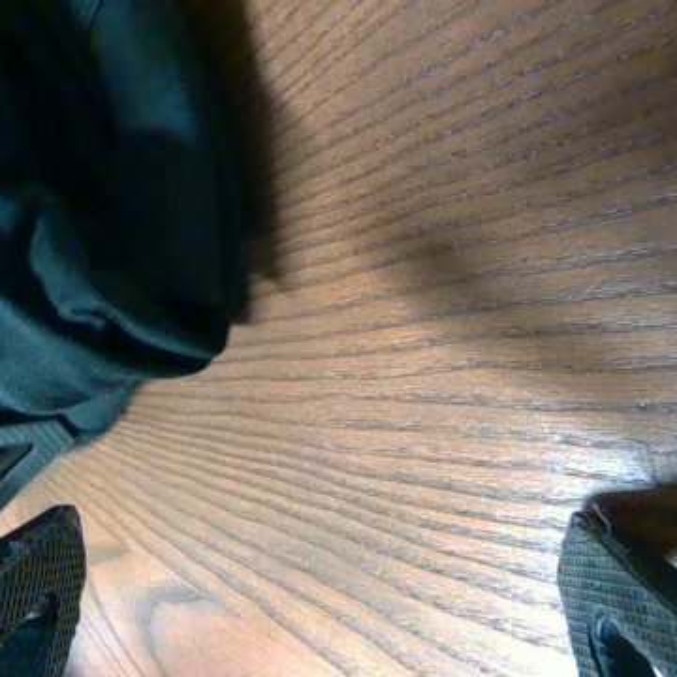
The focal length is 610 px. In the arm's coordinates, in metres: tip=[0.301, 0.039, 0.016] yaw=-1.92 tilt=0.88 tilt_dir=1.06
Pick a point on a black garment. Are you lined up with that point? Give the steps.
Black garment: pixel (6, 222)
Where the gripper would land if it went straight down: (456, 488)
Gap right in the image ~ -0.089 m
Gap up in the image ~ 0.044 m
Image right, in the arm's axes = (cos(yaw), sin(yaw)) = (cos(-1.92), sin(-1.92)) = (-0.342, -0.940)
Image up, in the arm's axes = (-sin(yaw), cos(yaw)) = (0.940, -0.342)
Move = gap right * image right + gap up * image up = -0.089 * (-0.342, -0.940) + 0.044 * (0.940, -0.342) = (0.072, 0.069) m
Target = tip + move = (0.301, 0.039) + (0.072, 0.069) = (0.373, 0.108) m
Length of the move = sqrt(0.072**2 + 0.069**2) = 0.100 m
Lined up (within 0.02 m)? 0.100 >= 0.02, so no
